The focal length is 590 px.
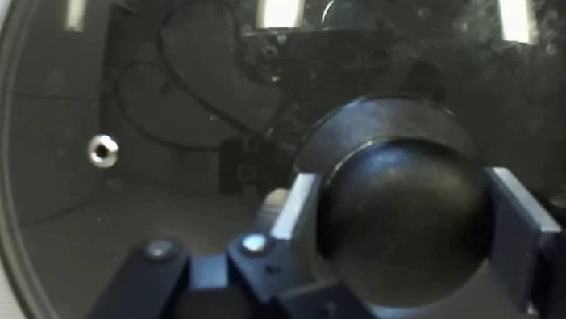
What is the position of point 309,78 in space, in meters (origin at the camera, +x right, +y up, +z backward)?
(0.008, 0.025, -0.185)

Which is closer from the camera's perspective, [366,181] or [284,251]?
[284,251]

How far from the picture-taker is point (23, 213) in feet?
0.652

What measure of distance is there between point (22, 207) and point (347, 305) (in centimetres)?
14.0

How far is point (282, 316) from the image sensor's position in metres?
0.102

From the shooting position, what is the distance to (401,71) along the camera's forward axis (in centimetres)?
18.4

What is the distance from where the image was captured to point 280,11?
0.181 meters

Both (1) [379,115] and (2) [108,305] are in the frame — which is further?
(1) [379,115]

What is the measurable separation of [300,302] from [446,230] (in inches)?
2.43

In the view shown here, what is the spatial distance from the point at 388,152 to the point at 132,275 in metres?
0.072

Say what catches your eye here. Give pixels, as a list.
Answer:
- see-through lid (158, 92)

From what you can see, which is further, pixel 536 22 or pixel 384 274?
pixel 536 22

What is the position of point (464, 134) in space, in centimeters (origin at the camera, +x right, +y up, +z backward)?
(5.1, 0.7, -16.6)

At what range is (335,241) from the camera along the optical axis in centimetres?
15.1

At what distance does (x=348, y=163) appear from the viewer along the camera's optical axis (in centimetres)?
15.4

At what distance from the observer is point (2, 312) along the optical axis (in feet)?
1.103

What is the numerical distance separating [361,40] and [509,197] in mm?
66

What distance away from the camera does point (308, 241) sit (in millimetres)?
127
